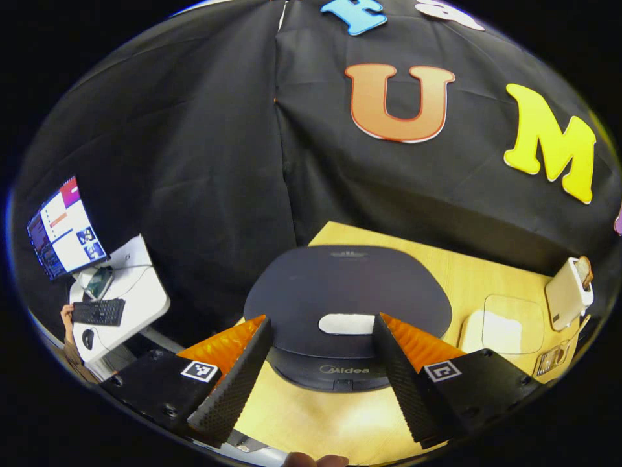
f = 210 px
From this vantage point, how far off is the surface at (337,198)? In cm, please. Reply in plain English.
The range from the camera to the surface at (337,198) is 71.4 centimetres.
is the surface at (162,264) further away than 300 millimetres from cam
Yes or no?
Yes.
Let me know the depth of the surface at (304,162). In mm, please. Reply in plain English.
In camera coordinates, the surface at (304,162) has a depth of 729 millimetres.
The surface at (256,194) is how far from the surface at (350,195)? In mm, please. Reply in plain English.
The real-world distance between the surface at (350,195) and the surface at (256,194) is approximately 363 millimetres.
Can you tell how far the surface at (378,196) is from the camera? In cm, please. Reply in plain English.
Measured from the camera, the surface at (378,196) is 59.1 centimetres away.
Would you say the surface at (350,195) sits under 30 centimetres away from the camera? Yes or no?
No.
